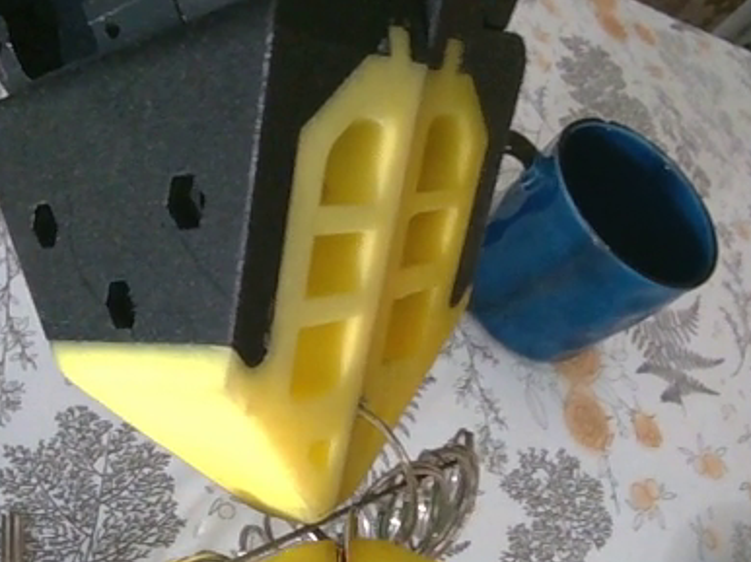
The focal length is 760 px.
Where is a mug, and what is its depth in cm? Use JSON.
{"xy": [588, 242], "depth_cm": 30.0}
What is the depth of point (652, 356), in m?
0.414
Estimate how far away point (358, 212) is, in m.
0.086
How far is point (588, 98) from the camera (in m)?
0.524
